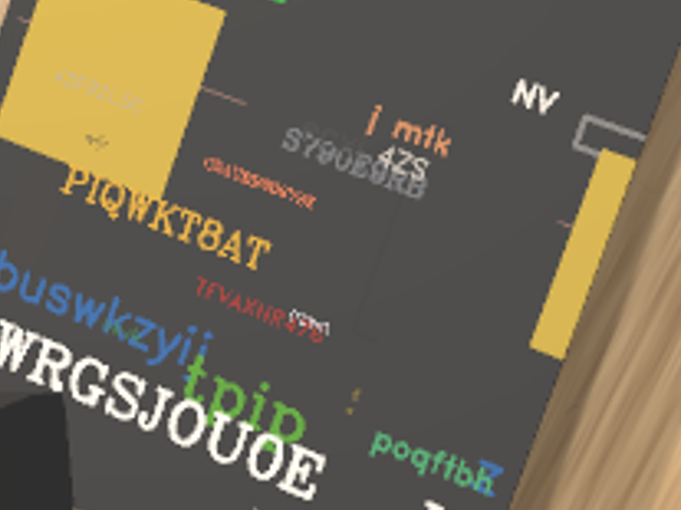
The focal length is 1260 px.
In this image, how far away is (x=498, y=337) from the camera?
22.3 centimetres

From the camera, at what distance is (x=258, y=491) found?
0.777 ft

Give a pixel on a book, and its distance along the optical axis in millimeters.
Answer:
[330, 57], 227 millimeters

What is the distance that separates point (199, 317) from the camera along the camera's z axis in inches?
9.33

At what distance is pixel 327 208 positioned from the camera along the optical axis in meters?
0.229
